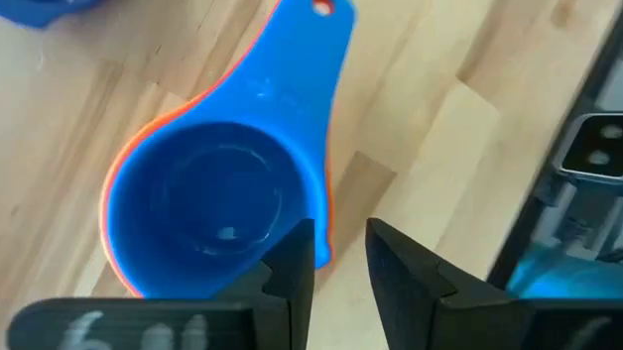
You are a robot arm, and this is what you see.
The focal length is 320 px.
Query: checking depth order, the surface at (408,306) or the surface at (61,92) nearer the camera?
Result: The surface at (408,306).
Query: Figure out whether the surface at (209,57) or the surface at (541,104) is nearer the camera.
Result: The surface at (209,57).
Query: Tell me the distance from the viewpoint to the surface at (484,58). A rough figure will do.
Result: 20 cm.
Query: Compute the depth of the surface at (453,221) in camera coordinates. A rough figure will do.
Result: 21 cm.
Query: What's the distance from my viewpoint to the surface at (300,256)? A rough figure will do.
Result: 8 cm.
